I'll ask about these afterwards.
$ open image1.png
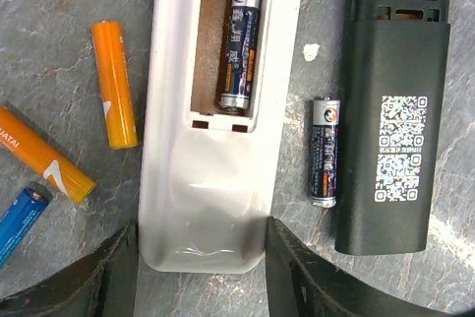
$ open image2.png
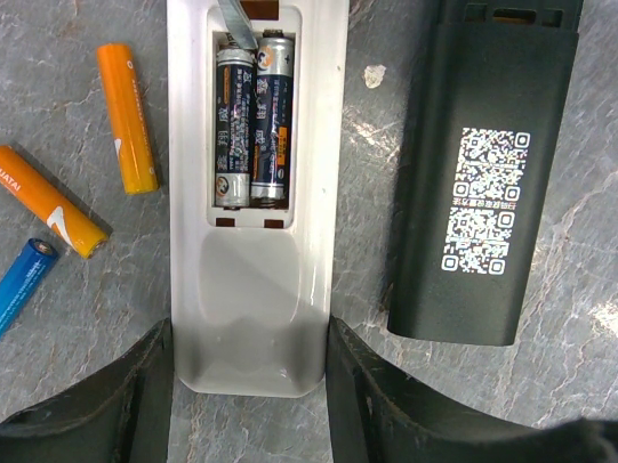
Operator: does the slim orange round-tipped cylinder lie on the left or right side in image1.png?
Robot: left
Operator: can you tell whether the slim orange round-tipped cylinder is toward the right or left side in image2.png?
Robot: left
